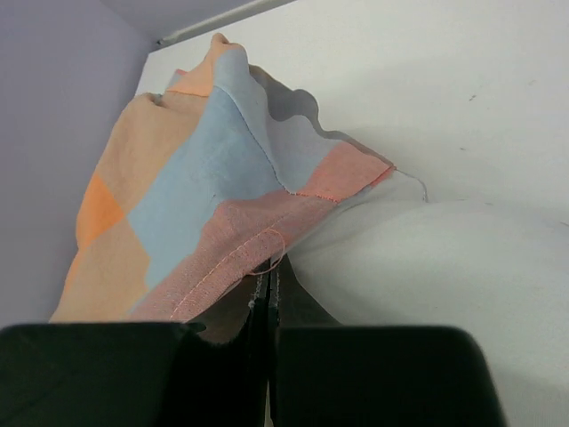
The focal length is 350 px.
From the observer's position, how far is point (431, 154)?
0.321 m

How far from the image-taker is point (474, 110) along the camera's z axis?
30.9 centimetres

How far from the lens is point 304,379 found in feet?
0.101

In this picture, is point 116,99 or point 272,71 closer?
point 272,71

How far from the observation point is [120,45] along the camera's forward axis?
0.729 m

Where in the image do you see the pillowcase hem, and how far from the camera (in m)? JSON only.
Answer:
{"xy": [233, 257], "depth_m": 0.128}

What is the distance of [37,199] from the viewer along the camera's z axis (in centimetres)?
63.7

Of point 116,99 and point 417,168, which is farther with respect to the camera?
point 116,99

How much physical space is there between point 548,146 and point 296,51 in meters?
0.321

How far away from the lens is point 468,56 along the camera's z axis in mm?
327

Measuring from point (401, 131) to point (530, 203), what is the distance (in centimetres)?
13.1

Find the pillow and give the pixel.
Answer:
[444, 267]

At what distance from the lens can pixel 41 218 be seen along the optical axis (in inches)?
25.35

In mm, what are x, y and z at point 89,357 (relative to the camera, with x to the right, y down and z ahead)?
(-18, 13, 32)

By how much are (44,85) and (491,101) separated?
2.338 feet

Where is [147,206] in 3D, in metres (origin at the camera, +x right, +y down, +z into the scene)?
(-0.072, -0.005, 0.180)

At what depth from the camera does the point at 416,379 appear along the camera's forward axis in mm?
31

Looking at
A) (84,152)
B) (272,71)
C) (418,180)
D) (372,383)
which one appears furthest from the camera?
(84,152)

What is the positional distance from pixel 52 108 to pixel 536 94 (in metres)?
0.739
